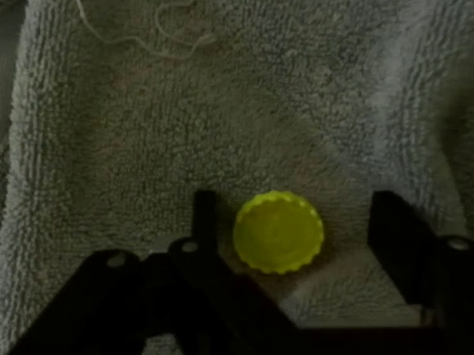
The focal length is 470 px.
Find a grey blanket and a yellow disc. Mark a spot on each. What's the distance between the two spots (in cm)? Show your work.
Grey blanket: pixel (406, 72), depth ≈ 14.3 cm
Yellow disc: pixel (277, 230), depth ≈ 15.8 cm
Difference in the image plane ≈ 6.2 cm
Depth difference = 15.8 - 14.3 = 1.5 cm
Distance = √(difference in the image plane² + depth difference²) = √(6.2² + 1.5²) = 6.4 cm
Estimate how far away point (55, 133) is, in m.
0.153
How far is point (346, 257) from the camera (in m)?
0.160
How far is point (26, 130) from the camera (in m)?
0.151
